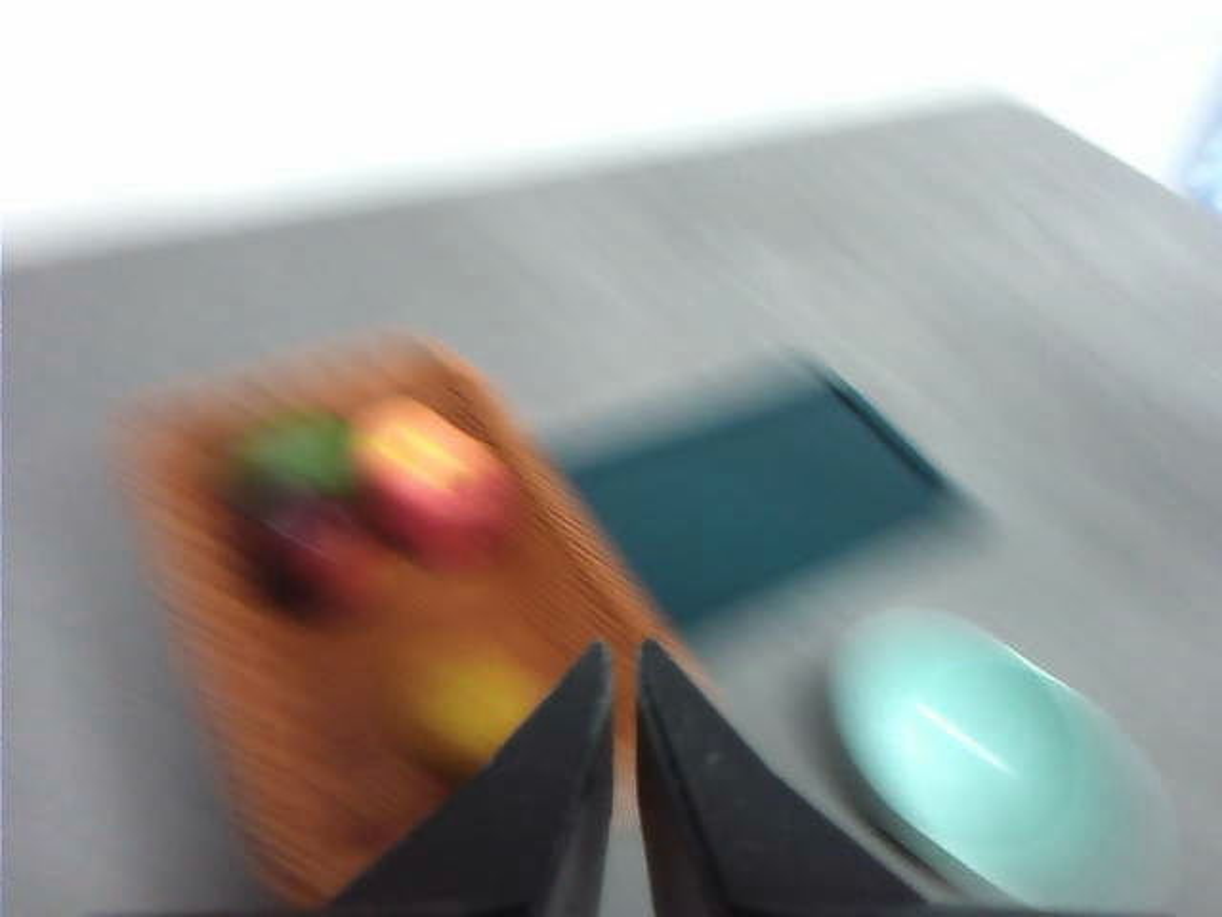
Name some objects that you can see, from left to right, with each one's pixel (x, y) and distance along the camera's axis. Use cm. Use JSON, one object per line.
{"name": "green vegetable", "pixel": [304, 451], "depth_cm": 47.6}
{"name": "brown tray", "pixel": [319, 789], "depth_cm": 40.2}
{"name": "red apple", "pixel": [432, 488], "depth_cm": 45.6}
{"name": "yellow lemon", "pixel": [453, 709], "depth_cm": 39.2}
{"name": "dark green rectangular tray", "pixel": [711, 512], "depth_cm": 55.4}
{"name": "light green bowl", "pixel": [995, 772], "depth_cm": 45.5}

